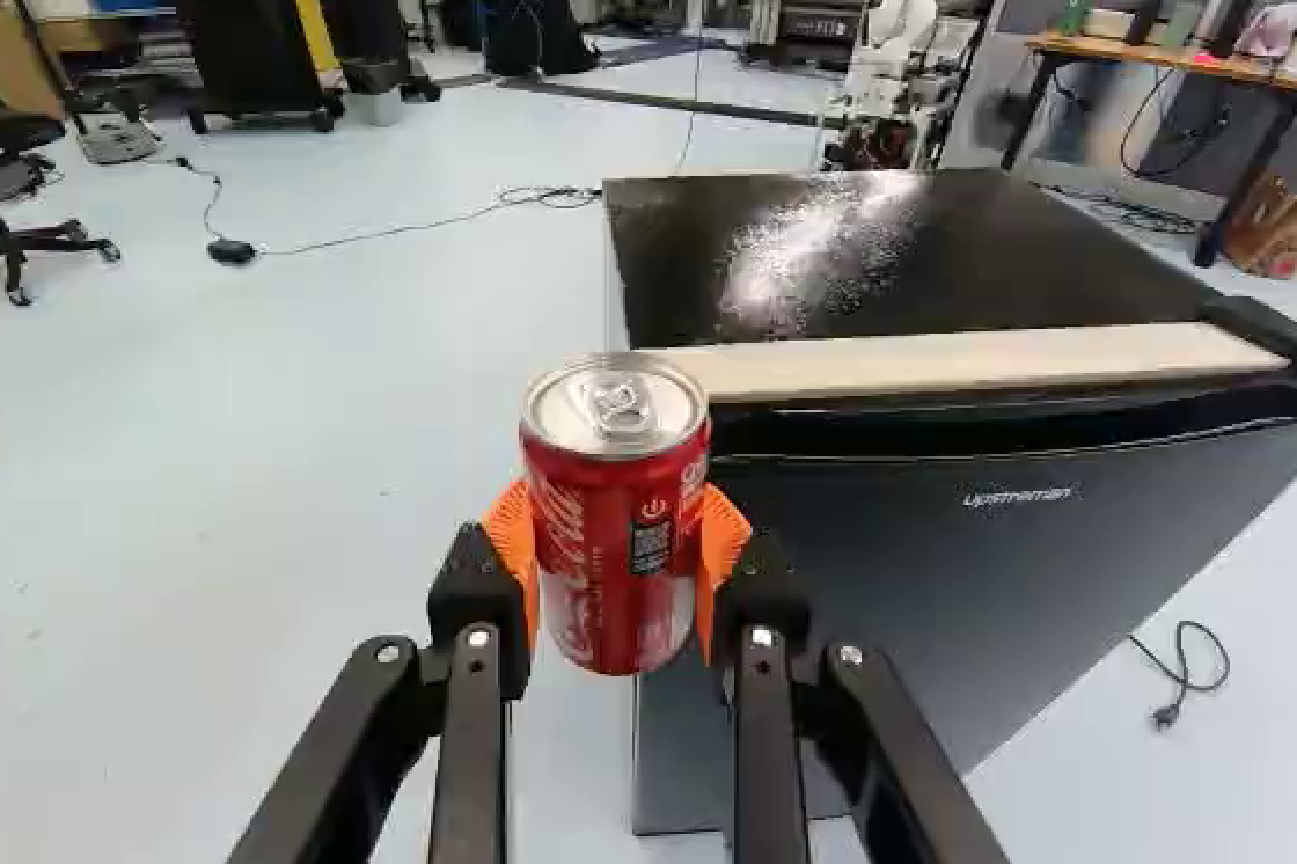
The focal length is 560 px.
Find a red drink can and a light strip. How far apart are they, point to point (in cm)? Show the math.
Red drink can: pixel (619, 529), depth ≈ 16.8 cm
Light strip: pixel (976, 364), depth ≈ 35.7 cm
Gap across the image ≈ 23.8 cm
Depth gap = 35.7 - 16.8 = 18.9 cm
Total distance = √(gap across the image² + depth gap²) = √(23.8² + 18.9²) = 30.4 cm
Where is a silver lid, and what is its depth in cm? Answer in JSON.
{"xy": [619, 404], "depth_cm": 17.4}
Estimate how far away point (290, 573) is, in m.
1.114
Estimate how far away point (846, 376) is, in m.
0.348
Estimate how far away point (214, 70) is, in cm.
339.2
